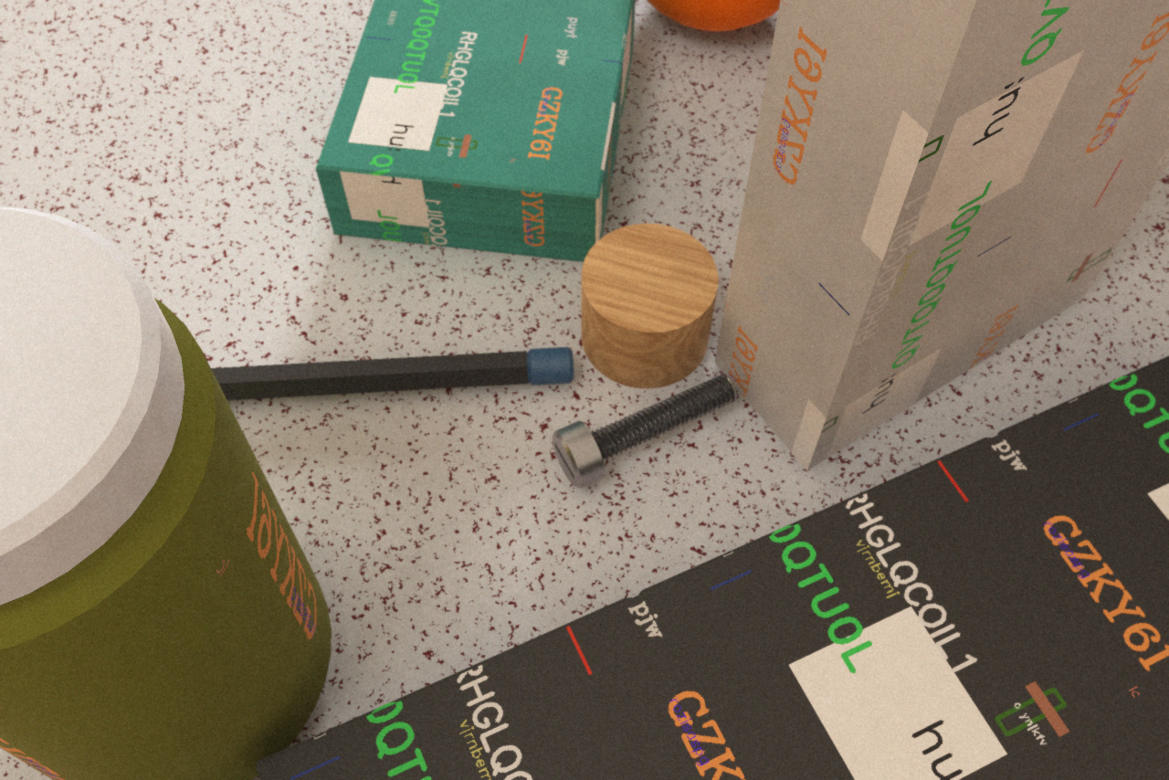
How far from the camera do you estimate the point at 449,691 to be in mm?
227

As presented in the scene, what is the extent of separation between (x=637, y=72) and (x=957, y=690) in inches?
8.40

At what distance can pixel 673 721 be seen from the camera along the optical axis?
0.735 feet

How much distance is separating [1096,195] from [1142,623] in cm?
9.3

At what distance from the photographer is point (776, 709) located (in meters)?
0.225

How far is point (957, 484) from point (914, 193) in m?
0.080

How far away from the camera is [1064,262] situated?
0.909 ft

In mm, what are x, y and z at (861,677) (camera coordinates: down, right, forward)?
(57, 55, 229)

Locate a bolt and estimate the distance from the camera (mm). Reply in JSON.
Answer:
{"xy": [635, 429], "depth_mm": 278}

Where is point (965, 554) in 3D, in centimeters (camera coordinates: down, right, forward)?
(3.5, 8.1, 24.3)

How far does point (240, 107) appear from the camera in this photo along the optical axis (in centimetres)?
34.9

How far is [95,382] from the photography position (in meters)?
0.153

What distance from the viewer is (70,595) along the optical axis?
0.513 ft

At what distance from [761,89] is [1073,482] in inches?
6.34

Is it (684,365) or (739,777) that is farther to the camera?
(684,365)

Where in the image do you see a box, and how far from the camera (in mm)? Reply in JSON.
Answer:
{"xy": [481, 124], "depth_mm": 307}

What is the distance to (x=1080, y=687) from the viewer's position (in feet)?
0.748

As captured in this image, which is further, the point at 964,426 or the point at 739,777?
the point at 964,426

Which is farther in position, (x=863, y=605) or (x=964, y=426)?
(x=964, y=426)
